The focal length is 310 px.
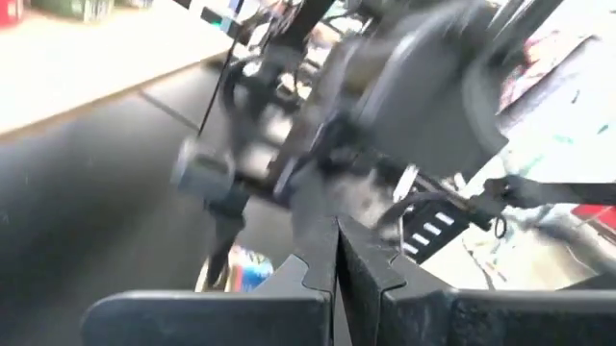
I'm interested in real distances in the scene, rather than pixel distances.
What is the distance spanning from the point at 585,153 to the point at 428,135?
3.06 m

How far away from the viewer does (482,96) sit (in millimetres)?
140

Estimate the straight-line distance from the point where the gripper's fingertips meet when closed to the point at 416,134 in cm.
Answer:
6.5

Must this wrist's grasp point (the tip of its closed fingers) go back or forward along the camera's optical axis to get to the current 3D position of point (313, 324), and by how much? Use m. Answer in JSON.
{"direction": "back", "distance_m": 0.076}

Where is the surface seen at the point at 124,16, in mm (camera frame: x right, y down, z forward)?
(-200, -171, 332)

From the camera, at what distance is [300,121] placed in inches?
8.31

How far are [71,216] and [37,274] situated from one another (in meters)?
0.06

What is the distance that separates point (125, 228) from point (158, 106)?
0.24 metres

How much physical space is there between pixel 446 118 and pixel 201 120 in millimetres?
447

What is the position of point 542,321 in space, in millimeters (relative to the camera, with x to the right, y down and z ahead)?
(26, 16, 34)

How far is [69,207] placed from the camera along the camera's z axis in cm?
30.7

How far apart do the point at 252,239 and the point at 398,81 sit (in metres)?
0.31

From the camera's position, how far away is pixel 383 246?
0.08 meters

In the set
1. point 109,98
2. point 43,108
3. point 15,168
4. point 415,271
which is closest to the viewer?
point 415,271

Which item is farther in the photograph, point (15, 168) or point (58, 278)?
point (15, 168)

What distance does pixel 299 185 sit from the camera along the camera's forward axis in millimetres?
204

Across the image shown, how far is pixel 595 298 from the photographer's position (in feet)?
0.11

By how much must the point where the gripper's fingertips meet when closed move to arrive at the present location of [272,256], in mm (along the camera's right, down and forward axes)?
(-56, 82, 280)

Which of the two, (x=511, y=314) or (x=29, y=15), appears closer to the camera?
(x=511, y=314)

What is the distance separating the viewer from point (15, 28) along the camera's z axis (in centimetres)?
23.6

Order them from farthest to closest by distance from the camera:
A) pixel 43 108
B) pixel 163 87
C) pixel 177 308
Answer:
pixel 163 87, pixel 43 108, pixel 177 308

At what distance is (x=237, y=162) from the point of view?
0.20 metres

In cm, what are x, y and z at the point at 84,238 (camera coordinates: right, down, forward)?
(-21.4, 6.0, 29.2)

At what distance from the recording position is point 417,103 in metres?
0.14

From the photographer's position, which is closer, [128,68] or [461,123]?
[461,123]

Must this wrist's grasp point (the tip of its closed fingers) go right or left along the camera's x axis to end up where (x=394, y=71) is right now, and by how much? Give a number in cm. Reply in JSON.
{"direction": "right", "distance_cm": 2.4}
